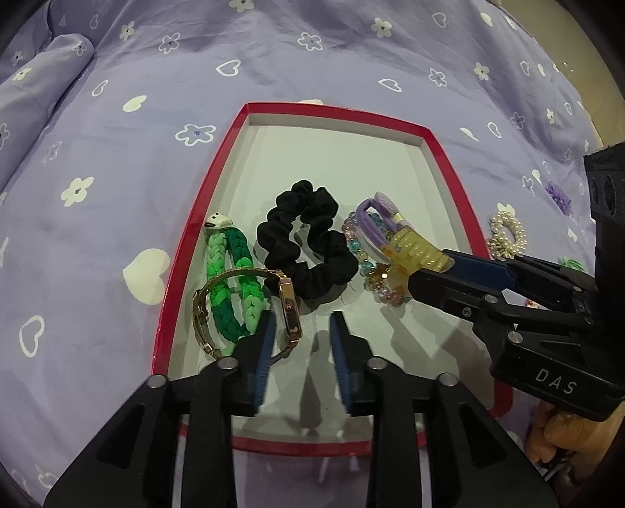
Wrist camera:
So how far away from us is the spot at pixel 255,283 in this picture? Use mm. around 139mm
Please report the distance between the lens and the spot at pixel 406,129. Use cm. around 22.8cm
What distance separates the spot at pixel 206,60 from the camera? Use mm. around 253mm
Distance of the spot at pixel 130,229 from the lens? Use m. around 0.152m
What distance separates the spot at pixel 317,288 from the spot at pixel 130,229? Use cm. around 14.8cm
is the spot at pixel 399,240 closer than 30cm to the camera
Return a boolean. true
